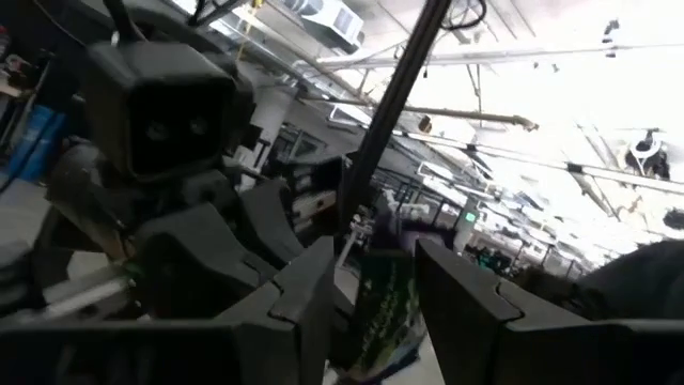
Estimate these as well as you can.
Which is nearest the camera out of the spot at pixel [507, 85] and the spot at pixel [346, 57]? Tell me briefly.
The spot at pixel [507, 85], it seems.
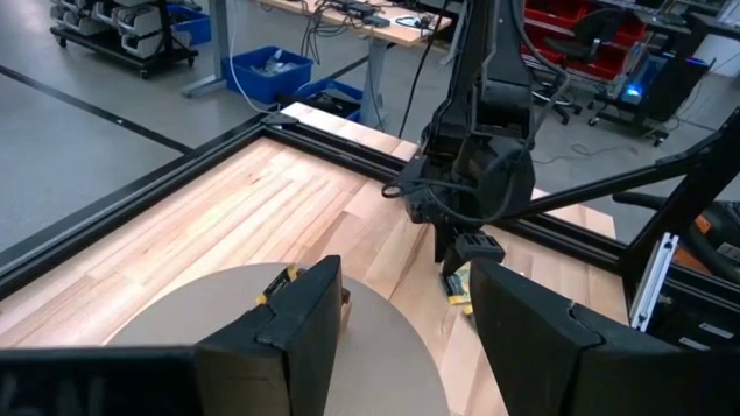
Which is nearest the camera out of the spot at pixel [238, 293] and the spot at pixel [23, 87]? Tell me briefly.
The spot at pixel [238, 293], it seems.
